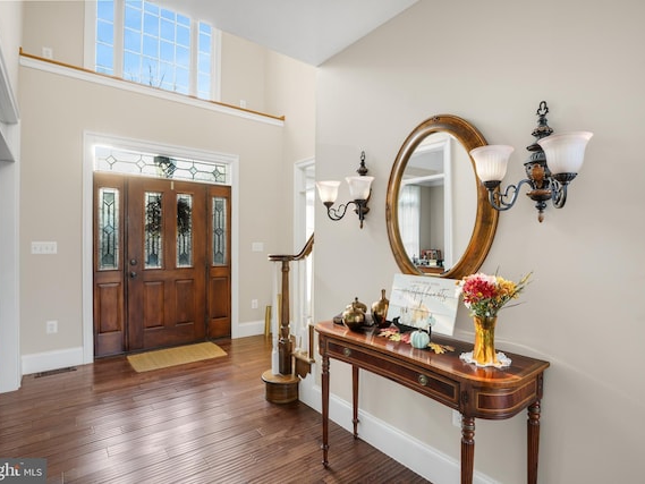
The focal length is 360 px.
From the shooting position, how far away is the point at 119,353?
13.6 feet

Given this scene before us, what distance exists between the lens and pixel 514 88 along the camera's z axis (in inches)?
65.9

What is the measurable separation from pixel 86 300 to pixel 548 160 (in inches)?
169

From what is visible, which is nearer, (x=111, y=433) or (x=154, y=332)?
(x=111, y=433)

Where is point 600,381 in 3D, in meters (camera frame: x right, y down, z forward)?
(1.10, 0.55, 1.40)

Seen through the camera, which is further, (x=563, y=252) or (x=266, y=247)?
(x=266, y=247)

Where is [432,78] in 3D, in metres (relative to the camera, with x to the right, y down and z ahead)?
(0.63, -0.93, 2.05)

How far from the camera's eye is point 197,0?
2.15 metres

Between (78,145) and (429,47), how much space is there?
11.9 ft

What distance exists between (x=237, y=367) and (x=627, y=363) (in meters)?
3.33

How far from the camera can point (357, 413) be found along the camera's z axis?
2.48m

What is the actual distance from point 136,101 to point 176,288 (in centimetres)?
223

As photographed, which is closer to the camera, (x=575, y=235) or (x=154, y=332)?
(x=575, y=235)

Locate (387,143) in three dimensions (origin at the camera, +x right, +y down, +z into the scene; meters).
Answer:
(0.42, -0.64, 2.34)

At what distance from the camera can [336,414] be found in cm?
268

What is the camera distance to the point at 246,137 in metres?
5.01

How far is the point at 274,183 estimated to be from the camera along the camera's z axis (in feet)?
17.2

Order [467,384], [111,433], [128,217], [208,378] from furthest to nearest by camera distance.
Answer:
1. [128,217]
2. [208,378]
3. [111,433]
4. [467,384]

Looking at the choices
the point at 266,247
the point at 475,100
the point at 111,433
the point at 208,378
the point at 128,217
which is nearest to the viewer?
the point at 475,100

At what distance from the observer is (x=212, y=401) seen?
9.95ft

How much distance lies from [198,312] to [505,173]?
4.09m

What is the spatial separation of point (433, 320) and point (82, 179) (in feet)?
12.6

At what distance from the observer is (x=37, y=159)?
3.64 metres
